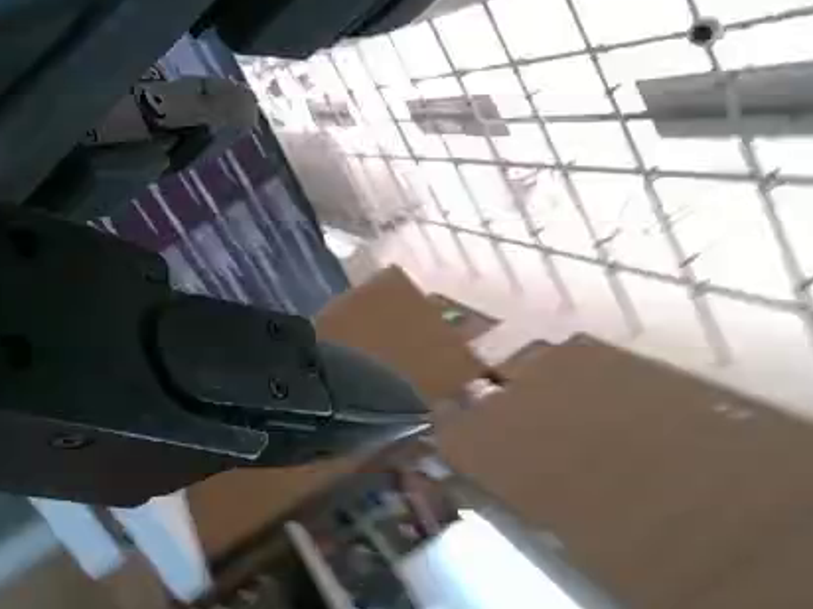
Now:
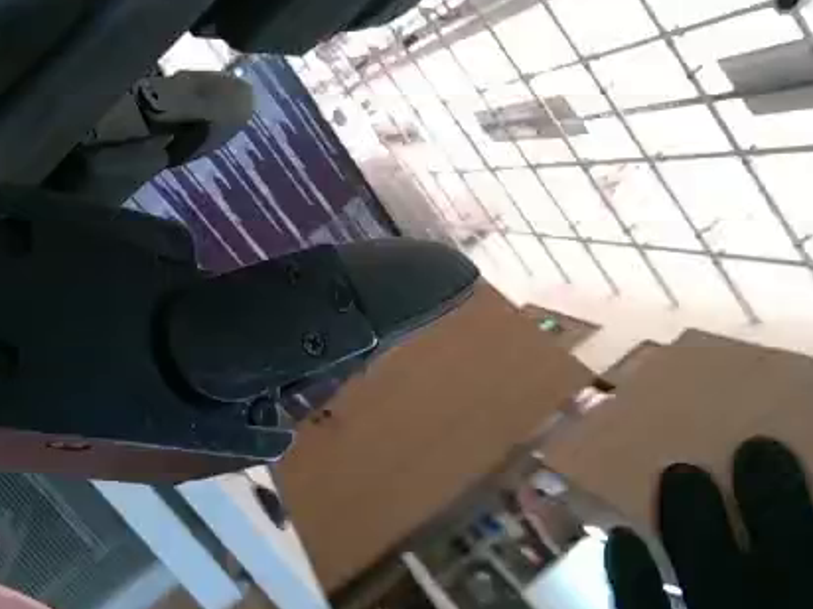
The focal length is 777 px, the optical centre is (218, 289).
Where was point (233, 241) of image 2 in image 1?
[150, 208]
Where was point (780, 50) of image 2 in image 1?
[690, 79]
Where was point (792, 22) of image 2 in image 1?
[704, 55]
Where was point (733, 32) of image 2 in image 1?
[650, 56]
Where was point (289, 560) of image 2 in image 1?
[172, 527]
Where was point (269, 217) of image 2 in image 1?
[189, 189]
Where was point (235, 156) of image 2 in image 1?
hidden
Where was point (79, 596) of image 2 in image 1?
out of view
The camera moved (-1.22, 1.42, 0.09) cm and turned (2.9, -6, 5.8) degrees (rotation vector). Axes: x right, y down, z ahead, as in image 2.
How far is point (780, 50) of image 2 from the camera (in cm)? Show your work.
Same point in image 1: (690, 79)
Lens distortion: small
Without the rotation = (690, 79) rotated by (-2.9, 6, -5.8) degrees = (777, 54)
Shift in y = 54 − 50 = 4 px, too small to triangulate
Estimated depth ≈ 267.5 cm
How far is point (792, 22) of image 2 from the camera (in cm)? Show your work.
Same point in image 1: (704, 55)
Lens distortion: small
Without the rotation = (704, 55) rotated by (-2.9, 6, -5.8) degrees = (790, 27)
Shift in y = 27 − 22 = 5 px, too small to triangulate
Estimated depth ≈ 259.5 cm
